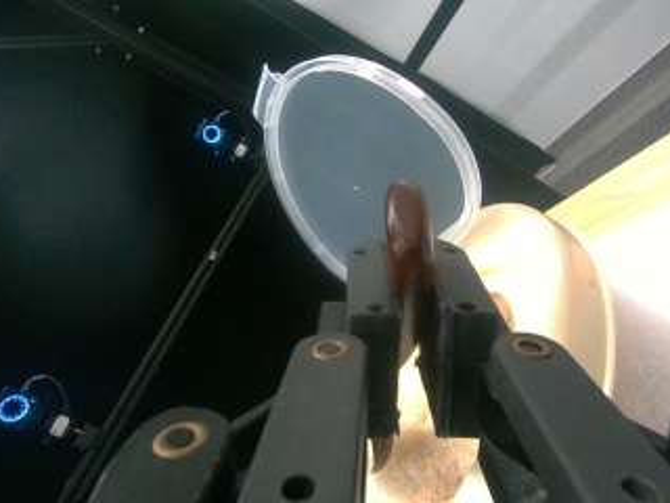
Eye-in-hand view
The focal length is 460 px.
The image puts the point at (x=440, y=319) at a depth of 7.9 centimetres.
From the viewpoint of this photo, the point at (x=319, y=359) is 7.0 centimetres away.
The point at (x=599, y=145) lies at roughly 166.6 centimetres from the camera.
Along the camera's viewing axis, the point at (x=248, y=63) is 156.7 centimetres out.
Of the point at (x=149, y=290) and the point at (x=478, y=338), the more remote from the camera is the point at (x=149, y=290).
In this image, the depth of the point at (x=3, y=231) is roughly 116.9 centimetres.
